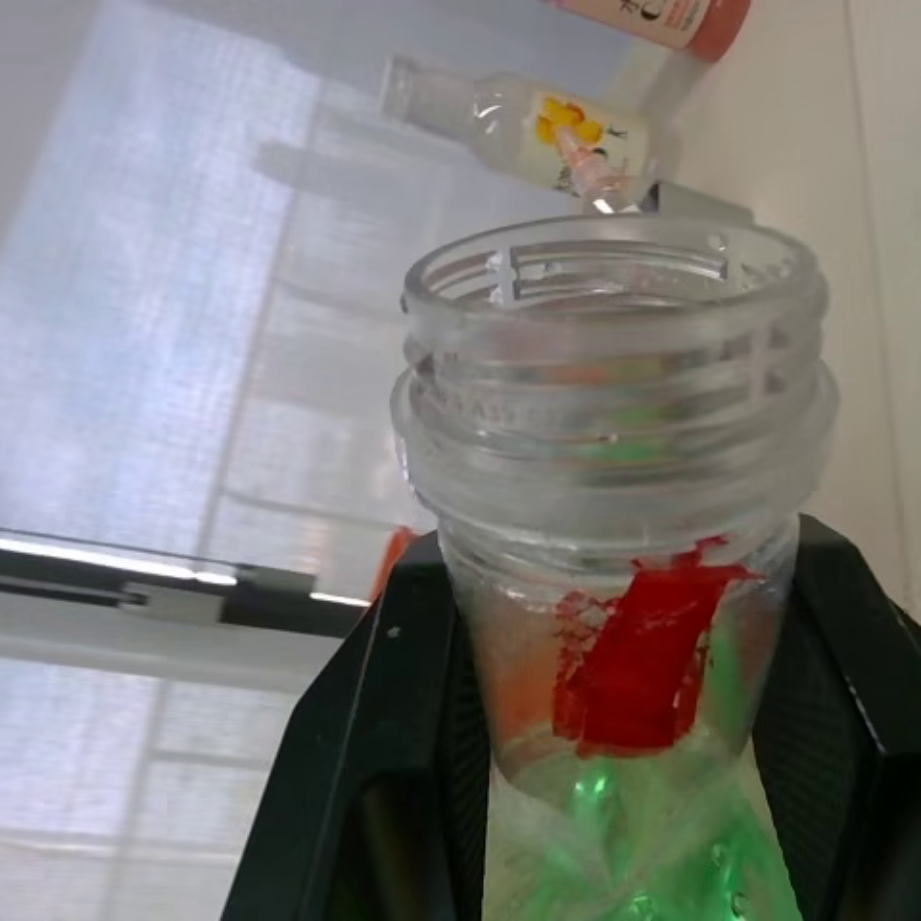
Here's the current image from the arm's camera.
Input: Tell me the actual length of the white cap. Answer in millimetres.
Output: 58 millimeters
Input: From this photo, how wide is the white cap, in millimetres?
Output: 35 millimeters
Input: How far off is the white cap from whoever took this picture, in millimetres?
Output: 496 millimeters
